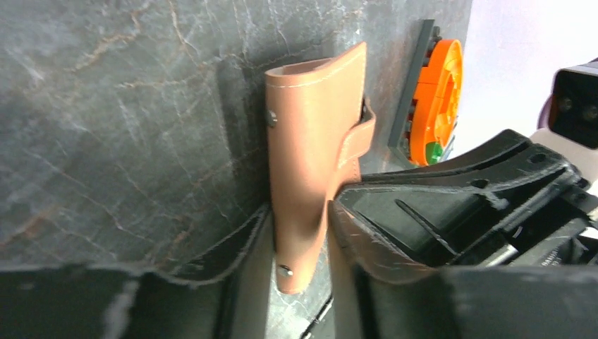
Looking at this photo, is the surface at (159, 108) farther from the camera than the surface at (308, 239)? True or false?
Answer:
False.
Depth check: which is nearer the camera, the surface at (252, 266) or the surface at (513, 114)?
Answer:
surface at (252, 266)
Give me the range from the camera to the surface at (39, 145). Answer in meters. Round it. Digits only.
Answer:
0.07
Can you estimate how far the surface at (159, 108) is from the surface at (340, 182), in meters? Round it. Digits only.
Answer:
0.11
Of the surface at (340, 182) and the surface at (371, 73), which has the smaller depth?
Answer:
surface at (340, 182)
